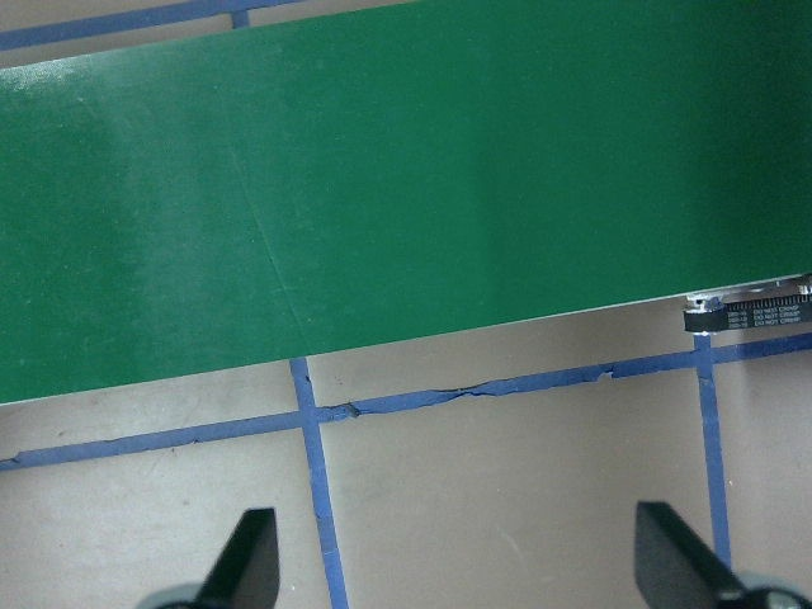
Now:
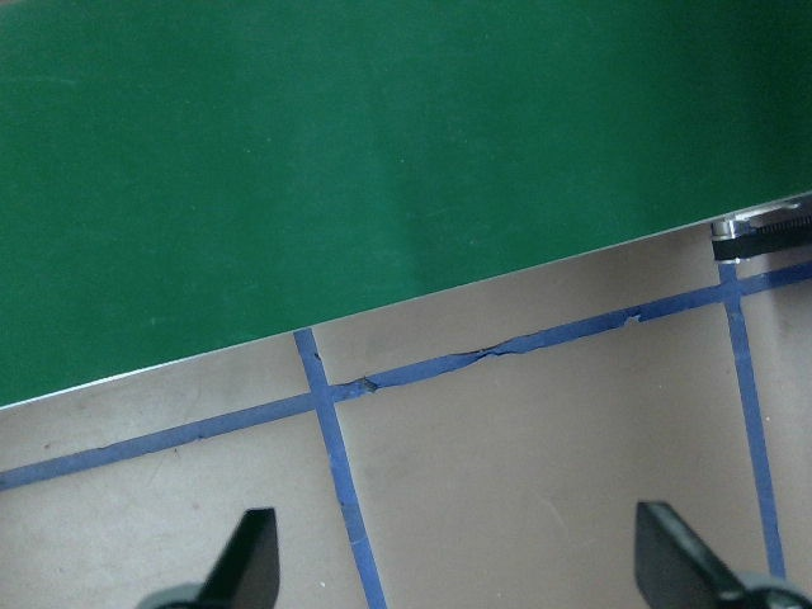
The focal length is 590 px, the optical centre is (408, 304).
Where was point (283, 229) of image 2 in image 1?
[279, 270]
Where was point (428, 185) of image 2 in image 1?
[412, 243]
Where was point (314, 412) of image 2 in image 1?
[299, 430]
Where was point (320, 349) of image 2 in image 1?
[311, 373]
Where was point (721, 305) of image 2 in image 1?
[693, 370]
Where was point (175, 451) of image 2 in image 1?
[172, 450]
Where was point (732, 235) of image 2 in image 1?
[702, 309]
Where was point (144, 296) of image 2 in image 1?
[152, 317]
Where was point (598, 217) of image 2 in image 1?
[566, 286]
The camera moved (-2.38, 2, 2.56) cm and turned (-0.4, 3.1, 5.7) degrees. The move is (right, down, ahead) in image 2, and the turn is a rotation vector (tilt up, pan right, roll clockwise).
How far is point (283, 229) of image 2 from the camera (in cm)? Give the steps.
Match in image 1: (279, 270)
Lens distortion: small
Corrected for the turn = (279, 270) rotated by (0.4, -3.1, -5.7) degrees = (242, 280)
Parallax in y = 280 - 229 = 51 px
Pixels from centre = 280 - 304 = -24 px
Depth = (focal length · move down - pixels from centre · move ahead) / parallax = (590 · 2 - (-24) · 2.56) / 51 = (1180 - (-61.44)) / 51 = 1241.44 / 51 = 24.3 cm
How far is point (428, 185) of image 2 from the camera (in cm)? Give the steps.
Match in image 1: (412, 243)
Lens distortion: small
Corrected for the turn = (412, 243) rotated by (0.4, -3.1, -5.7) degrees = (374, 240)
Parallax in y = 240 - 185 = 55 px
Pixels from centre = 240 - 304 = -64 px
Depth = (focal length · move down - pixels from centre · move ahead) / parallax = (590 · 2 - (-64) · 2.56) / 55 = (1180 - (-163.84)) / 55 = 1343.84 / 55 = 24.4 cm
